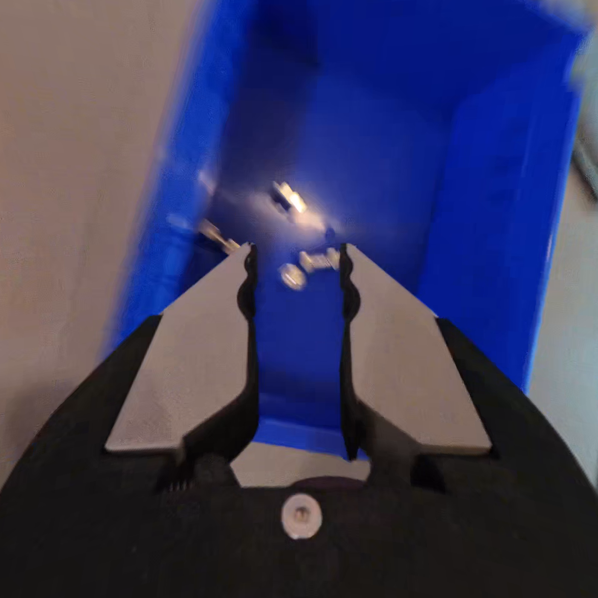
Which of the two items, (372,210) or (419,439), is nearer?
(419,439)

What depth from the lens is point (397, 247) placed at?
0.29 m

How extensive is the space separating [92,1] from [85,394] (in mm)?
280

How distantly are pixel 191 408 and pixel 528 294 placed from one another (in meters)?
0.21

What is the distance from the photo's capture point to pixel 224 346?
8.5cm

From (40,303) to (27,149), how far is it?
3.88 inches

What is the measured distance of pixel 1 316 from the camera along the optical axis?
21.7 cm

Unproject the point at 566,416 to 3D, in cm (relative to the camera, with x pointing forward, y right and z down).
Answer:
(34.1, 26.1, 11.3)

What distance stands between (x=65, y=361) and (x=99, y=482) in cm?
20.6

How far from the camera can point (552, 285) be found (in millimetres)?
333

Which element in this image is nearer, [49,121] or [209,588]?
[209,588]

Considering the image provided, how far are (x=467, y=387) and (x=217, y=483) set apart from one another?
54 mm

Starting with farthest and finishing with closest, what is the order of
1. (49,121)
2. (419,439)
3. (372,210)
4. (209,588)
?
(372,210) → (49,121) → (419,439) → (209,588)

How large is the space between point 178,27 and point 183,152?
146 millimetres

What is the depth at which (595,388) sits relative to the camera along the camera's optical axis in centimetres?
35.0

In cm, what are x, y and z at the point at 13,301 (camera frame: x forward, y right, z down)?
(21.8, -18.0, 0.1)

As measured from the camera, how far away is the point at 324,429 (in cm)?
22.7

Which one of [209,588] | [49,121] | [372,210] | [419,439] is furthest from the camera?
[372,210]

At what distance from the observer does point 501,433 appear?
0.07m

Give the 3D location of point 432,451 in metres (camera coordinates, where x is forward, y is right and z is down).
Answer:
(0.064, 0.024, 0.027)

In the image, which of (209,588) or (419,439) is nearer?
(209,588)

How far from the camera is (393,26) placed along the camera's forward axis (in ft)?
0.73

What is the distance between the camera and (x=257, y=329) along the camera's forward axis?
0.847ft
